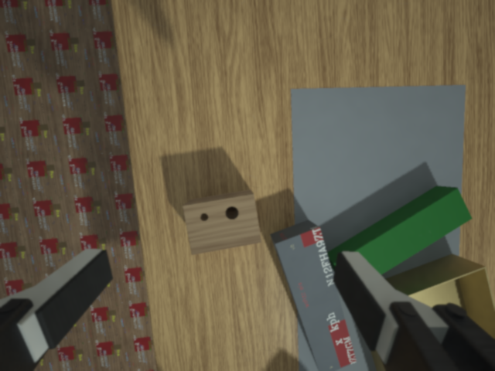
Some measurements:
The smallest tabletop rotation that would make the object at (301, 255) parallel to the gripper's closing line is 69 deg.
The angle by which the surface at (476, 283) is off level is 90 deg.
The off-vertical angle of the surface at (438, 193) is 1 deg.
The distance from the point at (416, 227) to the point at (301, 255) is 13 centimetres.
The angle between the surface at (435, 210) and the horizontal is 0 deg.
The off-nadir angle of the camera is 6 deg.
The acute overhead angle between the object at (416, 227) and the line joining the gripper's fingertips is 32 deg.
